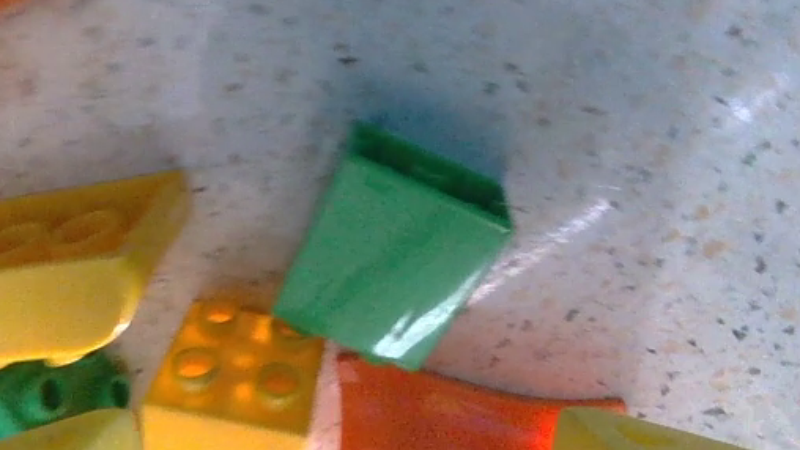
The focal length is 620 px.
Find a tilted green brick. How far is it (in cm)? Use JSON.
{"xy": [394, 244], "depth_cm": 10.8}
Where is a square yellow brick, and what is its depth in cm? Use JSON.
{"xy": [224, 433], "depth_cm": 11.3}
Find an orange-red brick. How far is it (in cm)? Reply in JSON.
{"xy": [437, 447], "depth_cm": 12.5}
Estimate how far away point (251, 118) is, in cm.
11.6
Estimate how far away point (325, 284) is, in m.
0.113
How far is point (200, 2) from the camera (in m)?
0.107
